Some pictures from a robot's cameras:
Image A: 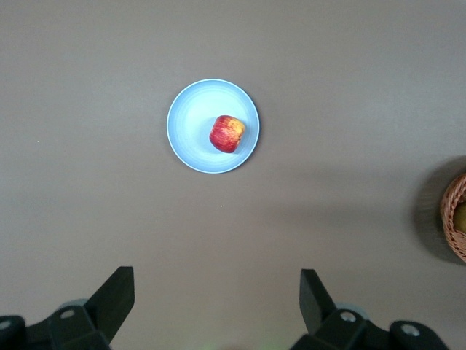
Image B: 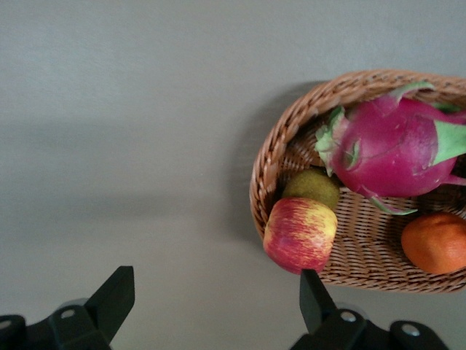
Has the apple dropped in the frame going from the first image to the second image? yes
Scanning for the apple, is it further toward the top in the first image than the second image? yes
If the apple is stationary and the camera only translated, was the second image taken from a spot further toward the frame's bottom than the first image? no
